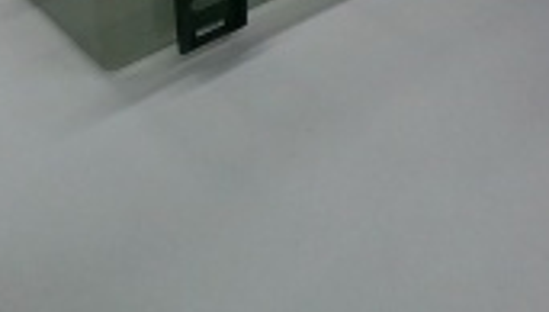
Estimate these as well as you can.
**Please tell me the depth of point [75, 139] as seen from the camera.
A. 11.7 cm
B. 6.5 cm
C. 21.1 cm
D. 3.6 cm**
C. 21.1 cm

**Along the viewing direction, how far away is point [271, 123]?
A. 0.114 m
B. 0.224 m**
B. 0.224 m

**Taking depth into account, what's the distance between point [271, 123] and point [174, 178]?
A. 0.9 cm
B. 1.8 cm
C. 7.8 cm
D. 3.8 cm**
D. 3.8 cm

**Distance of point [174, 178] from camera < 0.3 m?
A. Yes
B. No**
A. Yes

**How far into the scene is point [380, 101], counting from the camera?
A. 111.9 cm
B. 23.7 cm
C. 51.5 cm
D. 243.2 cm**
B. 23.7 cm

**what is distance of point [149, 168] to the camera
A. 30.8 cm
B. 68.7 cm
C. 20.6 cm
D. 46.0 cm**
C. 20.6 cm

